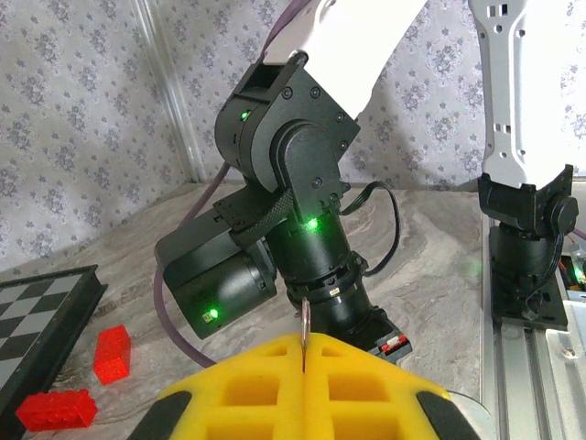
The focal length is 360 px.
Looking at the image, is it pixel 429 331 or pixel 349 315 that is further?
pixel 429 331

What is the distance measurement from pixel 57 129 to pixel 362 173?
63.4 centimetres

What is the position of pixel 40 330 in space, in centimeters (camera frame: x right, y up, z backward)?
(-31.6, -13.5, -43.7)

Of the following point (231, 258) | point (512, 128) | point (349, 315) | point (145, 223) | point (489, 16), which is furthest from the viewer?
point (145, 223)

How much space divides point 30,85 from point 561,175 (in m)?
0.826

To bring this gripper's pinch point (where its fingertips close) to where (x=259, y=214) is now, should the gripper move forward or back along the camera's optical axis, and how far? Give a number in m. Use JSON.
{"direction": "forward", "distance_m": 0.127}

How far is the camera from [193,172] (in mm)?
1013

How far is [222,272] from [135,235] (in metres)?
0.577

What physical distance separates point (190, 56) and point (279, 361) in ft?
3.046

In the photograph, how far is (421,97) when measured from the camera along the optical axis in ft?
2.293

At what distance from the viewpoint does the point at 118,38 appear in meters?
0.793

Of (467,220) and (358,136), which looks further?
(358,136)

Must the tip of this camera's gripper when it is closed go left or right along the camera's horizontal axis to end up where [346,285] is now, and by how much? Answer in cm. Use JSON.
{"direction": "right", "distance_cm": 3.4}

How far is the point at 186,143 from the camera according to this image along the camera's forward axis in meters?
0.971

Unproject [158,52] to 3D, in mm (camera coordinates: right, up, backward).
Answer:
(-337, 408, -865)

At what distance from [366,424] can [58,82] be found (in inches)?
33.04

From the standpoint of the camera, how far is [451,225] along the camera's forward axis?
1.910 feet

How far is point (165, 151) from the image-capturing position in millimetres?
938

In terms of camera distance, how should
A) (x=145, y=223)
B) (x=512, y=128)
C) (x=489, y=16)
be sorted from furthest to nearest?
(x=145, y=223) → (x=512, y=128) → (x=489, y=16)

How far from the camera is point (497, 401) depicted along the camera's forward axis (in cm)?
31.7

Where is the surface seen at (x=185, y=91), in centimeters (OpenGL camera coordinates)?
(-28.6, 33.1, -91.4)

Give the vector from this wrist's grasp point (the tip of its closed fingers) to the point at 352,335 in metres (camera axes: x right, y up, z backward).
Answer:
(0.040, -0.050, -0.176)

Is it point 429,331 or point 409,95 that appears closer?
point 429,331

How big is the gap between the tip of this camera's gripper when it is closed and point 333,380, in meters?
0.023

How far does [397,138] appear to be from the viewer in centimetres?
75.8

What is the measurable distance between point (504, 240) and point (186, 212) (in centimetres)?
60.9

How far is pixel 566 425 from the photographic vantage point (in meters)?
0.292
